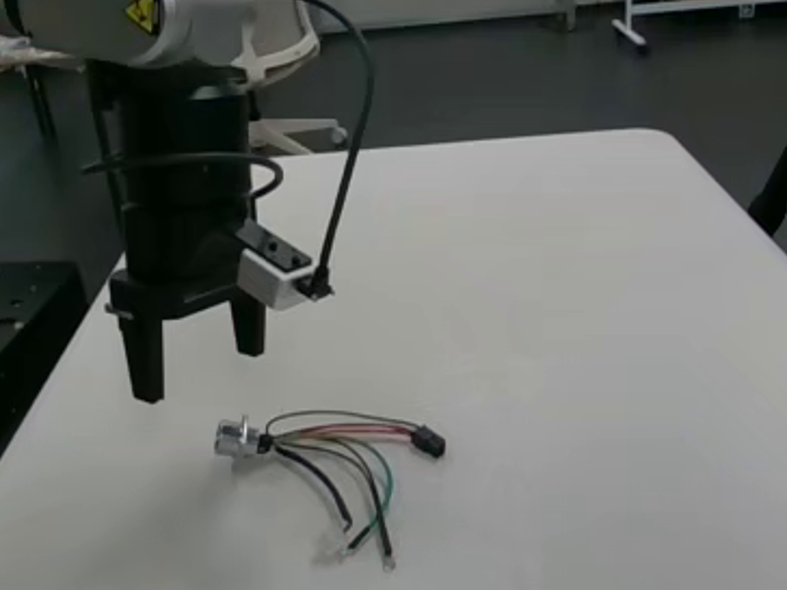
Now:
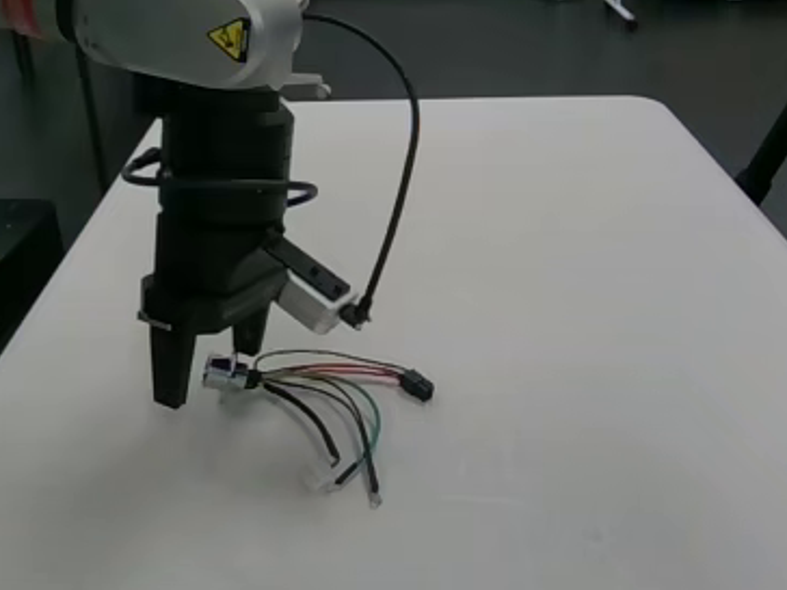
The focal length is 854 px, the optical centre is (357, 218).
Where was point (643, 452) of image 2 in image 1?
[658, 501]
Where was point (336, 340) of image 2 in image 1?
[348, 396]
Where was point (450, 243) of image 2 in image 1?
[460, 291]
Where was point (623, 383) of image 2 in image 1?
[636, 429]
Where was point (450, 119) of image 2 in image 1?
[458, 164]
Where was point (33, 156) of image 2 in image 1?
[56, 216]
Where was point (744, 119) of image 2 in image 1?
[763, 138]
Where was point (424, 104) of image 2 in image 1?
[432, 150]
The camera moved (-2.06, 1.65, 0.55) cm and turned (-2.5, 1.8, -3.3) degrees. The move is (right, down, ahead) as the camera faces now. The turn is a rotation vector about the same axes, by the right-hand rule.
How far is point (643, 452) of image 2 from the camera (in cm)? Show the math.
Same point in image 1: (658, 501)
Lens distortion: small
With the camera's turn undone = (658, 501) rotated by (2.5, -1.8, 3.3) degrees = (609, 473)
Shift in x = 609 - 643 = -34 px
Pixels from centre = 609 - 357 = 252 px
Depth = (focal length * move right - pixels from centre * move ahead) / shift = (854 * (-2.06) - 252 * 0.55) / (-34) = (-1759.24 - 138.6) / (-34) = -1897.84 / (-34) = 55.8 cm
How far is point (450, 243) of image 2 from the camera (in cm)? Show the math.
Same point in image 1: (460, 291)
Lens distortion: small
With the camera's turn undone = (460, 291) rotated by (2.5, -1.8, 3.3) degrees = (429, 258)
Shift in x = 429 - 450 = -21 px
Pixels from centre = 429 - 357 = 72 px
Depth = (focal length * move right - pixels from centre * move ahead) / shift = (854 * (-2.06) - 72 * 0.55) / (-21) = (-1759.24 - 39.6) / (-21) = -1798.84 / (-21) = 85.7 cm
